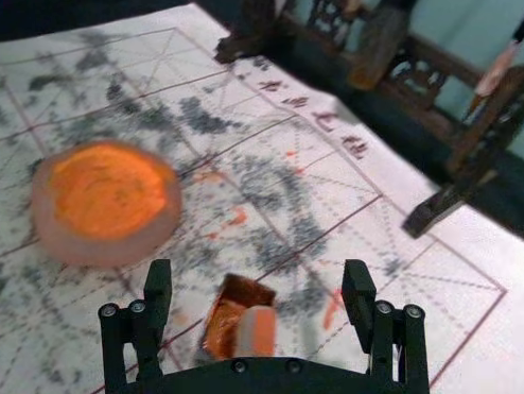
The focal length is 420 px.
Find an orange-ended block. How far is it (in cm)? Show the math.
Position in the image: (256, 331)
Endpoints: (237, 331), (275, 331)
Size in pixels = 275 - 237 = 38 px
Real size ≈ 1.5 cm
Depth = focal length × real size / size in pixels = 420 × 1.5 / 38 = 16.6 cm
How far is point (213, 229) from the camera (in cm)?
27.5
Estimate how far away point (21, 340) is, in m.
0.210
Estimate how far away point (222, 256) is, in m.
0.261
